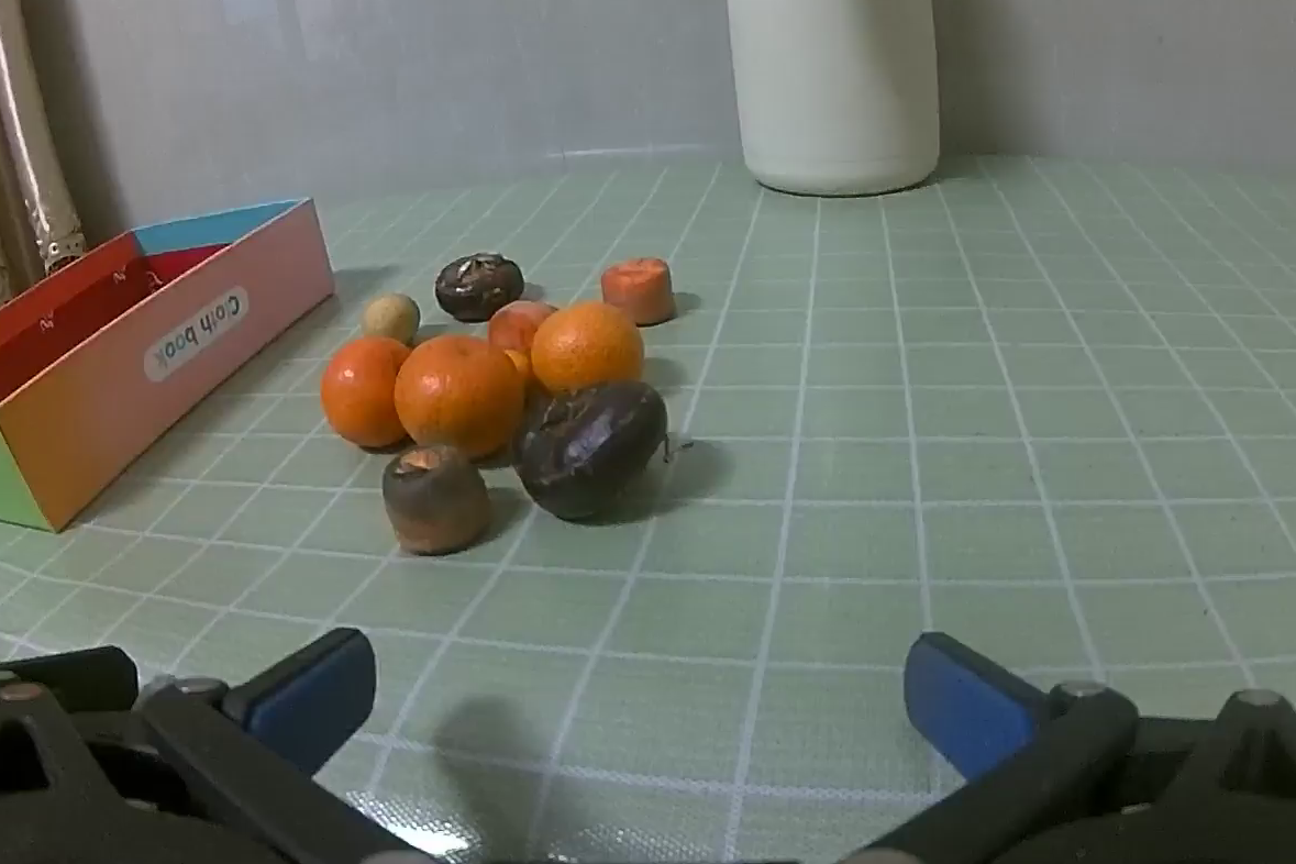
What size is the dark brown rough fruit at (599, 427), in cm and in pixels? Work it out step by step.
Real span ≈ 4.4 cm
Endpoints: (534, 499), (641, 383)
Apparent span = √((641 - 534)² + (499 - 383)²) = 158 px
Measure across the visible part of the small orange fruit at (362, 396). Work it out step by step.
Real span ≈ 3.8 cm
Endpoints: (360, 445), (366, 337)
Apparent span = √((366 - 360)² + (445 - 337)²) = 108 px
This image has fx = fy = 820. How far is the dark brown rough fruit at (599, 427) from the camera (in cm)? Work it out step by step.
Depth = focal length · real span / apparent span = 820 · 4.4 / 158 = 22.8 cm
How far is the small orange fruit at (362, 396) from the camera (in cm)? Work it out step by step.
Depth = focal length · real span / apparent span = 820 · 3.8 / 108 = 28.9 cm
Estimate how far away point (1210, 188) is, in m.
0.44
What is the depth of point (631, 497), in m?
0.24
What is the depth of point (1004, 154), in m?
0.54
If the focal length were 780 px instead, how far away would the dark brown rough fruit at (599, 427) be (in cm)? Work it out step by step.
Depth = focal length · real span / apparent span = 780 · 4.4 / 158 = 21.7 cm
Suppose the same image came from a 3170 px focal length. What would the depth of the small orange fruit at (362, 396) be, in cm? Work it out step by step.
Depth = focal length · real span / apparent span = 3170 · 3.8 / 108 = 111.5 cm
